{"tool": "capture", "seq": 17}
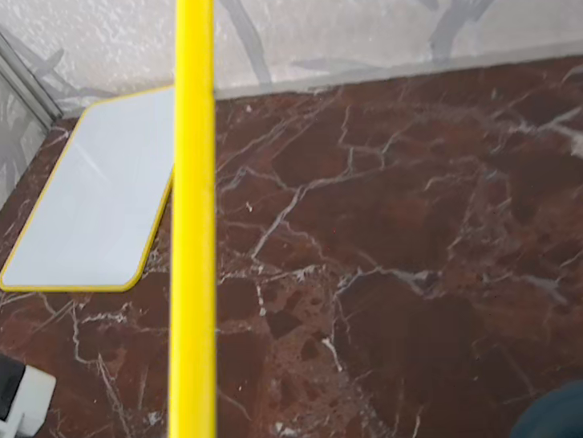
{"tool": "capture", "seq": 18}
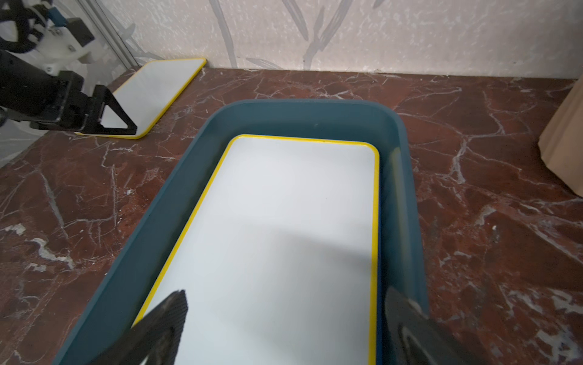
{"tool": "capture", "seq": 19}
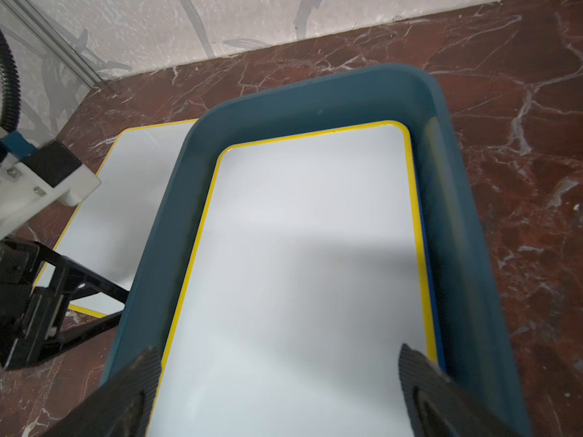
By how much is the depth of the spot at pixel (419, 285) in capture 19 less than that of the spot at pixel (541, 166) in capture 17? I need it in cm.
28.4 cm
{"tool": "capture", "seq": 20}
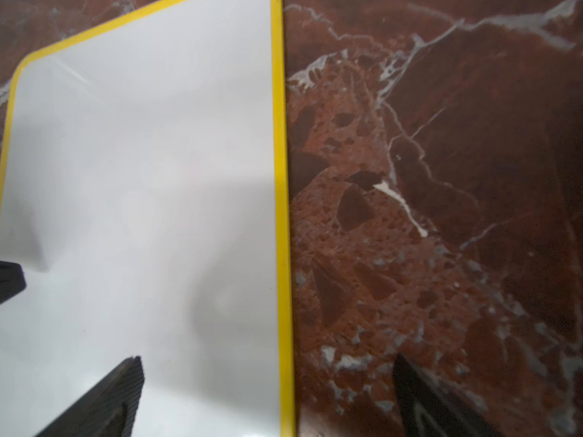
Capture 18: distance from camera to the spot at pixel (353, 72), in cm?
~42.1 cm
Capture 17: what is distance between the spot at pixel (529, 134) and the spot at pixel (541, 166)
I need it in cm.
~3.3 cm
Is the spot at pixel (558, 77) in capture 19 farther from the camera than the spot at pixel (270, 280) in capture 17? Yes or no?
No
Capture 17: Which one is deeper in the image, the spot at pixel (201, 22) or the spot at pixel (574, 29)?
The spot at pixel (574, 29)
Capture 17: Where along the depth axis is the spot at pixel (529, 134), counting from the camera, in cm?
~48.9 cm
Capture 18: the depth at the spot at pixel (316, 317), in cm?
~18.1 cm
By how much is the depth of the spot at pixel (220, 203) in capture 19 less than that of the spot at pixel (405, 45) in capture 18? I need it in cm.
12.4 cm
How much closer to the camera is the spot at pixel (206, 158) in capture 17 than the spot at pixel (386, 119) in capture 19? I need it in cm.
18.1 cm
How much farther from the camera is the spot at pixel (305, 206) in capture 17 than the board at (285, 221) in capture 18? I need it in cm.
29.4 cm
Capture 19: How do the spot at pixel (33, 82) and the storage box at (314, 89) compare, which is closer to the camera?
The storage box at (314, 89)
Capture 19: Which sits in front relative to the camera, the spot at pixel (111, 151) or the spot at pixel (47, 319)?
The spot at pixel (47, 319)
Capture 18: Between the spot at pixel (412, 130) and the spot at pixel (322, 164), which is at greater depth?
The spot at pixel (412, 130)
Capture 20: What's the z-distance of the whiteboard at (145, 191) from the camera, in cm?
~13.9 cm
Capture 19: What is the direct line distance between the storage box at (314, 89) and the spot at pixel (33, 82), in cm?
~71.7 cm
